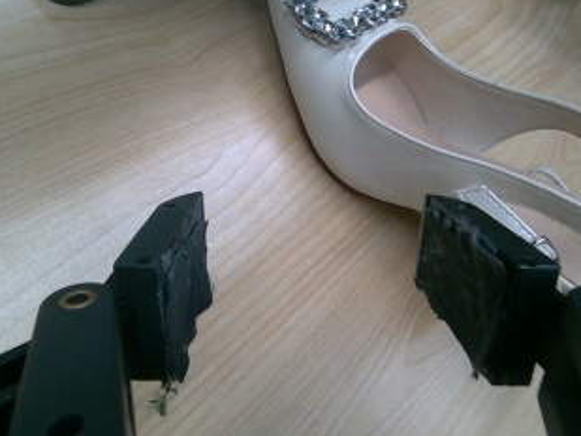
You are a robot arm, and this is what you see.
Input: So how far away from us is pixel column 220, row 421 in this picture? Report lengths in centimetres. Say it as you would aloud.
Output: fifteen centimetres
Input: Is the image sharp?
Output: The image is slightly soft and grainy, but the main objects are still clear.
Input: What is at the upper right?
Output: A cream-coloured women's shoe
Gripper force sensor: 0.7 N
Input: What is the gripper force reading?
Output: The gripper force sensor reads 0.7 N.
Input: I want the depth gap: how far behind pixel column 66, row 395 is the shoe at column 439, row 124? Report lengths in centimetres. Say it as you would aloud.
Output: seventeen centimetres
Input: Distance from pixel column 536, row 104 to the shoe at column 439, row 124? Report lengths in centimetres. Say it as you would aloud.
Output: five centimetres
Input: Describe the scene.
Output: A robot gripper with two black, worn-looking jaws is open above a surface with a light wood grain. Beyond the jaws lies a pale, glossy shoe with a sparkling embellishment and a buckled strap.
